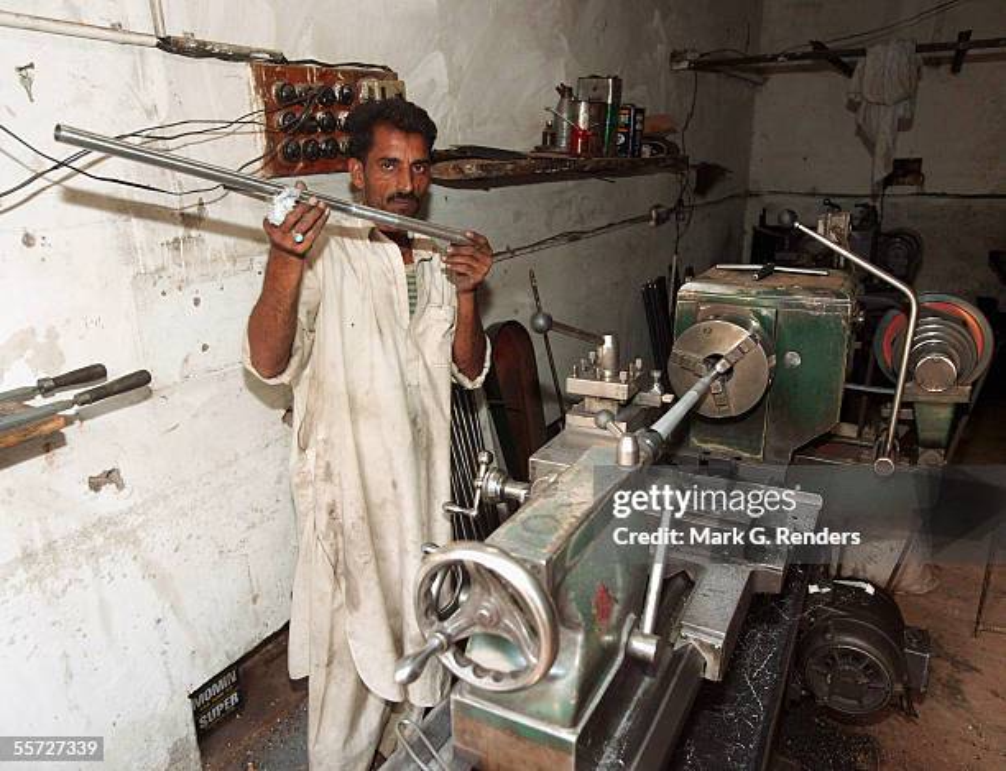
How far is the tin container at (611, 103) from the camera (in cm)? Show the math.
Edges: (610, 74), (604, 156)
Real size ≈ 35.3 cm
Size in the image = sqrt((610 - 604)^2 + (156 - 74)^2) = 82 px
Focal length ≈ 710 px
Depth = focal length * real size / size in the image = 710 * 35.3 / 82 = 305.6 cm
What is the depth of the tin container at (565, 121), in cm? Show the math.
Edges: (566, 84), (561, 151)
Real size ≈ 27.1 cm
Size in the image = sqrt((566 - 561)^2 + (151 - 84)^2) = 67 px
Depth = focal length * real size / size in the image = 710 * 27.1 / 67 = 287.2 cm
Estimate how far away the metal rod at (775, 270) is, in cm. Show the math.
Edges: (714, 267), (830, 272)
Real size ≈ 29.8 cm
Size in the image = sqrt((830 - 714)^2 + (272 - 267)^2) = 116 px
Depth = focal length * real size / size in the image = 710 * 29.8 / 116 = 182.4 cm
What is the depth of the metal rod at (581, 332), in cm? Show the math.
Edges: (552, 325), (603, 342)
Real size ≈ 11.1 cm
Size in the image = sqrt((603 - 552)^2 + (342 - 325)^2) = 54 px
Depth = focal length * real size / size in the image = 710 * 11.1 / 54 = 145.9 cm
